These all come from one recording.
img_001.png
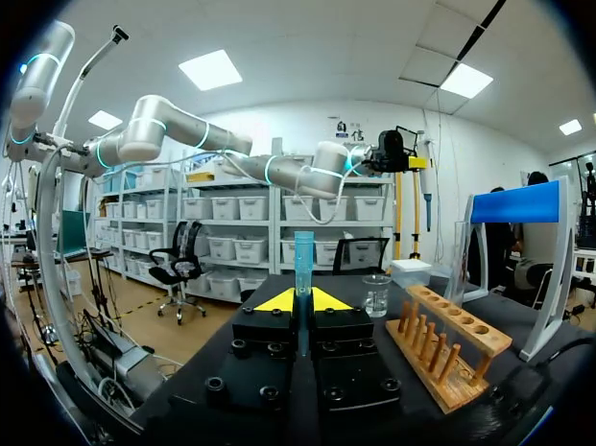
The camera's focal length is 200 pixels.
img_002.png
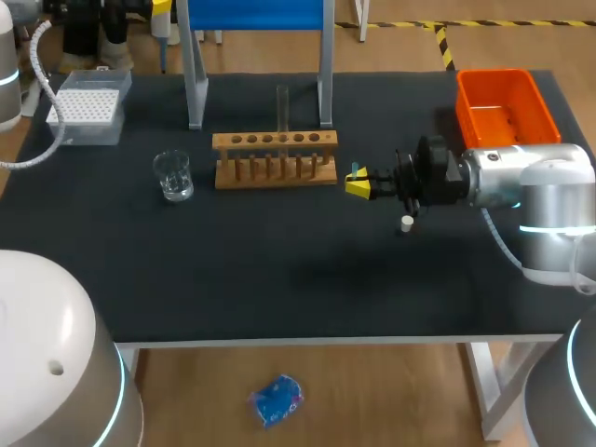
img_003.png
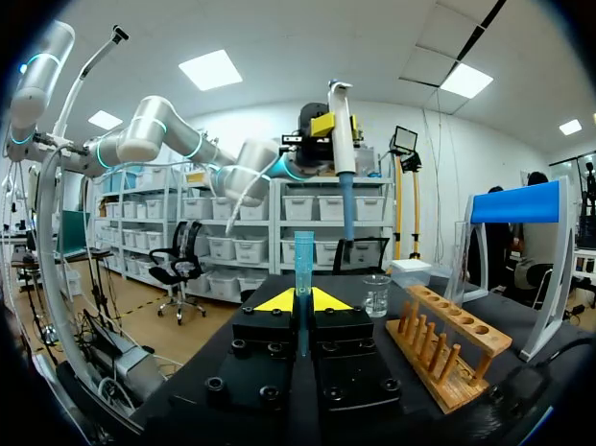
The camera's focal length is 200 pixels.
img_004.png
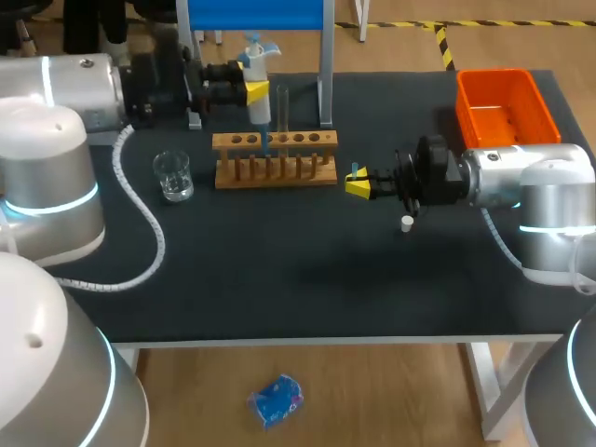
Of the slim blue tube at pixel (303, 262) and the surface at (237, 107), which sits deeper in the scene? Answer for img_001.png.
The surface at (237, 107)

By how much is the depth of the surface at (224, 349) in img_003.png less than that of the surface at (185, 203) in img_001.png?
1.76 meters

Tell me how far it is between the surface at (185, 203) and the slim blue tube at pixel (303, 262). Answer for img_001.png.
2.31 meters

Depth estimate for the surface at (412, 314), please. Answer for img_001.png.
0.25 meters

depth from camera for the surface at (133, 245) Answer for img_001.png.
2.23 meters

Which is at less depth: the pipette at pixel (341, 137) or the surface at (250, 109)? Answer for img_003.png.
The pipette at pixel (341, 137)

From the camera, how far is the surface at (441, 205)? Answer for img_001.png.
2.18 meters

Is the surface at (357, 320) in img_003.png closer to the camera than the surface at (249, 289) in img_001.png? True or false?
True

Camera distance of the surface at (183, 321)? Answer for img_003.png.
1.53 meters

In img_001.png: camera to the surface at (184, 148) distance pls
2.58 meters

